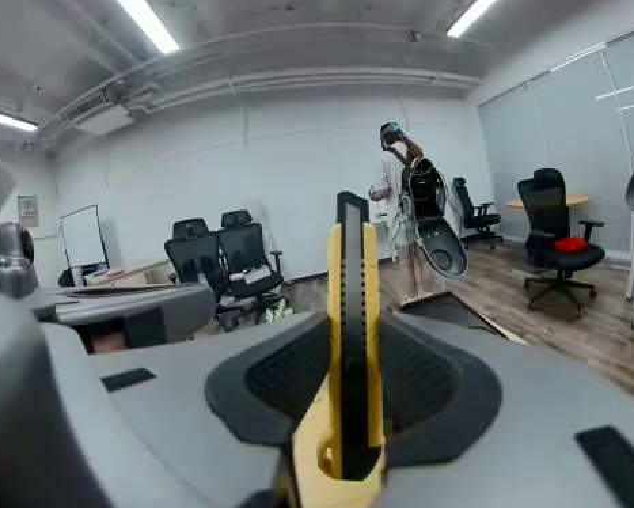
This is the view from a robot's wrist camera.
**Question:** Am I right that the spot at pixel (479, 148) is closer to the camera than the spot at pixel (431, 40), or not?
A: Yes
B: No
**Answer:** B: No

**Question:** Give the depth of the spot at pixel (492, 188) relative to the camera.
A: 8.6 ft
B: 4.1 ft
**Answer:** A: 8.6 ft

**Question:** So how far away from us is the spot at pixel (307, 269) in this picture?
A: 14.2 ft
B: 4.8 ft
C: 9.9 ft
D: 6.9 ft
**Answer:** C: 9.9 ft

